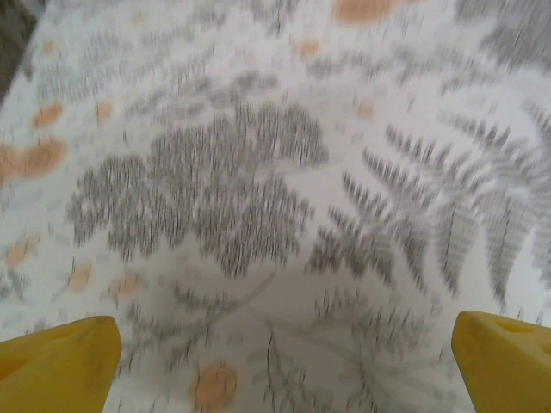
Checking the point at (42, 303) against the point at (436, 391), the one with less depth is the point at (436, 391).
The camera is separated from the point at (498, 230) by 6 inches.
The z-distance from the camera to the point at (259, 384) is 5 inches.
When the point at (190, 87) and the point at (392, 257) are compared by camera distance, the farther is the point at (190, 87).
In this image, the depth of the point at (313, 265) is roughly 6 inches.
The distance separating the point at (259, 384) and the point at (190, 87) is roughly 7 inches.
